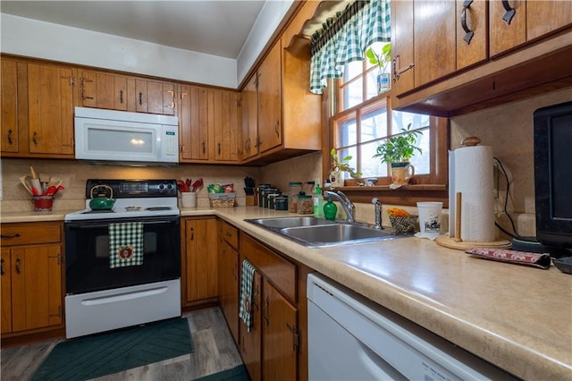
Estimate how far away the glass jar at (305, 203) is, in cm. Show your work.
Endpoints: (304, 194), (304, 214)
Physical size ~ 15.4 cm
Size in pixels = 214 - 194 = 20 px
Focal length ~ 260 px
Distance from the camera = focal length * physical size / size in pixels = 260 * 15.4 / 20 = 200.2 cm
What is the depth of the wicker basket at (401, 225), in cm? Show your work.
Endpoints: (390, 224), (417, 224)
Physical size ~ 11.5 cm
Size in pixels = 417 - 390 = 27 px
Distance from the camera = focal length * physical size / size in pixels = 260 * 11.5 / 27 = 110.7 cm
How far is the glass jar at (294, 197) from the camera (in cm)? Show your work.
Endpoints: (296, 181), (292, 213)
Physical size ~ 26.9 cm
Size in pixels = sqrt((296 - 292)**2 + (213 - 181)**2) = 32 px
Distance from the camera = focal length * physical size / size in pixels = 260 * 26.9 / 32 = 218.6 cm
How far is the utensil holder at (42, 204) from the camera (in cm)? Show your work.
Endpoints: (32, 202), (53, 202)
Physical size ~ 19.0 cm
Size in pixels = 53 - 32 = 21 px
Distance from the camera = focal length * physical size / size in pixels = 260 * 19.0 / 21 = 235.2 cm
